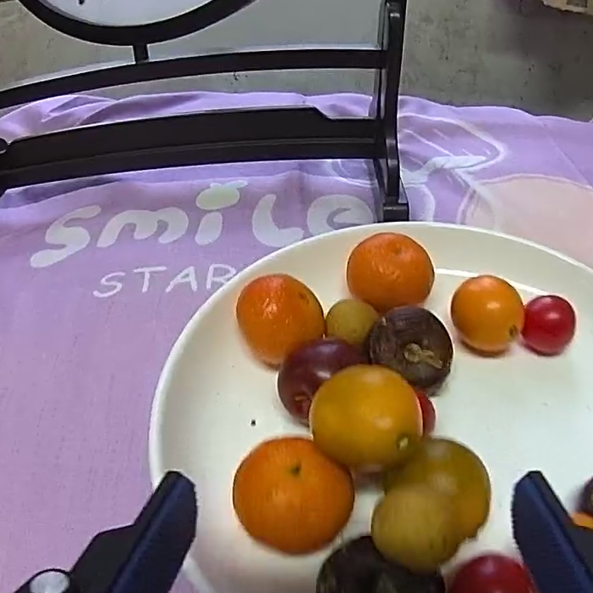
Query: Let me know the depth of the orange fruit near (291, 499). Report lengths in centimeters. Format: JSON
Result: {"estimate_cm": 17.2}
Query: Quick one: is the orange fruit near (291, 499) under 2.9 centimeters wide? Format: JSON
Result: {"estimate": false}
Query: What's the camera depth reading for the tangerine near (391, 273), in centimeters? Format: JSON
Result: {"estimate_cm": 25.9}
